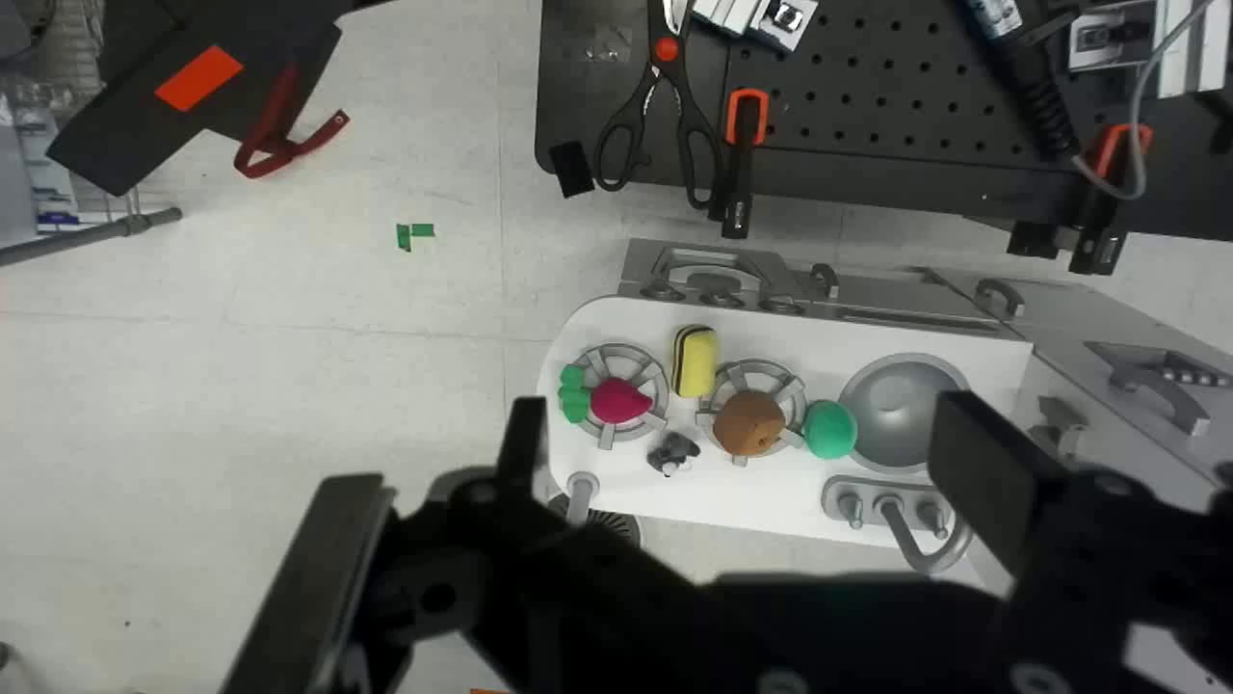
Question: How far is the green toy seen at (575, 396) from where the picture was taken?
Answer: The green toy seen at (575, 396) sits about 87.3 centimetres away.

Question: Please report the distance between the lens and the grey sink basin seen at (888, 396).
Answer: Close to 90.6 centimetres.

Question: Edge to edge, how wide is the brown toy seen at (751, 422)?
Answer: It's about 8.4 centimetres across.

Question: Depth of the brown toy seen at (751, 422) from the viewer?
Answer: Roughly 81.6 centimetres.

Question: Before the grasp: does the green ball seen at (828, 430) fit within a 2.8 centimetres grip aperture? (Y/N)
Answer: N

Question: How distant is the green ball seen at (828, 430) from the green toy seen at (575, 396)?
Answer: approx 30.9 centimetres

